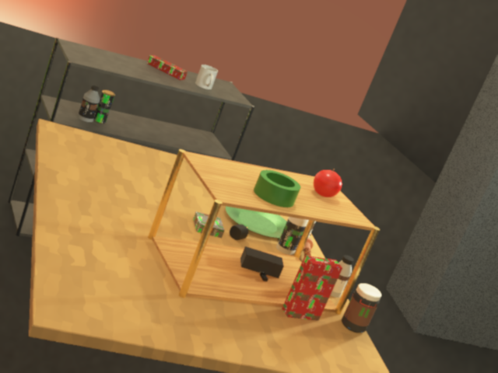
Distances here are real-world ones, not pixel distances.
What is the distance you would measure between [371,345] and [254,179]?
51.4 centimetres

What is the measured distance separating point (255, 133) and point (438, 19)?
193.8cm

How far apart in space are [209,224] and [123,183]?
63.2 centimetres

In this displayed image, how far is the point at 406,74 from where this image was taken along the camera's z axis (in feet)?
23.783

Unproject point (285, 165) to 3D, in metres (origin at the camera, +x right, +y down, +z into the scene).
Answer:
(0.243, -0.136, 5.757)

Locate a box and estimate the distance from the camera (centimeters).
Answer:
(311, 287), 216.9 centimeters

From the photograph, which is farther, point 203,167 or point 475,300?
point 475,300

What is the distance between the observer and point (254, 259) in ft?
7.621

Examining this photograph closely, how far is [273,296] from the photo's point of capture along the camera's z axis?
88.33 inches

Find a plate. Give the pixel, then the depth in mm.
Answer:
(258, 221), 2671 mm

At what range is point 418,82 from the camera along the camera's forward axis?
23.263 ft

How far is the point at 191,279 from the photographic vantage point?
206.9 cm

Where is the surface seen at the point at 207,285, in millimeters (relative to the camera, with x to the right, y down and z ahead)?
(-103, 246, 2168)

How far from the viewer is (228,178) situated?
216.7 cm

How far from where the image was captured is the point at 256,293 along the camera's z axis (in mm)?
2225

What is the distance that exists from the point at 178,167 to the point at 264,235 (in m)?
0.446

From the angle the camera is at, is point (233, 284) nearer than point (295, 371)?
No

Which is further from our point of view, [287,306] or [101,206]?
[101,206]

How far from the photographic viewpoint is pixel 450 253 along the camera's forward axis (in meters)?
4.042
